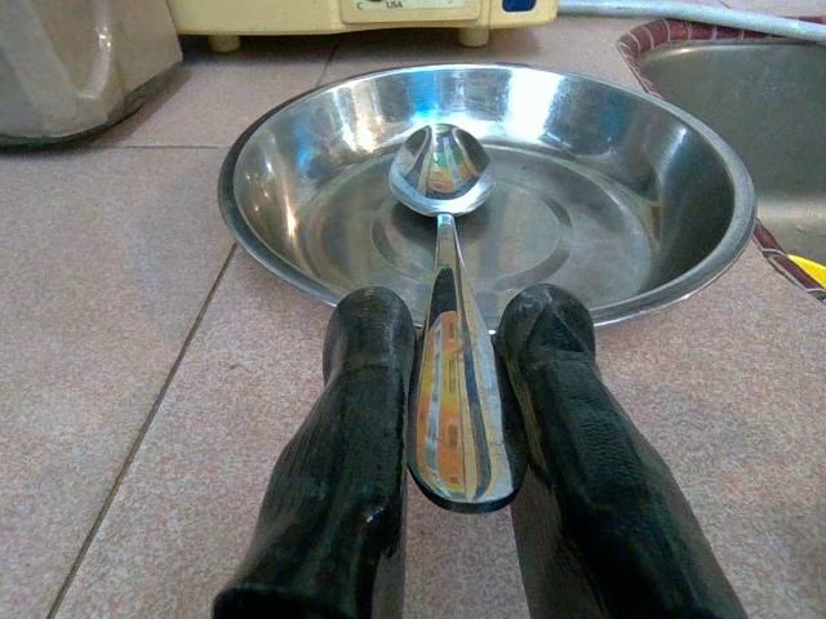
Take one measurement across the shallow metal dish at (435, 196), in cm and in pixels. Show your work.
Actual span ≈ 15.7 cm
Opposite edges: (220, 196), (753, 196)
Span in the image = 753 − 220 = 533 px
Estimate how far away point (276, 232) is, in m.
0.173
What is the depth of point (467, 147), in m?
0.215
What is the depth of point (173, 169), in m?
0.228
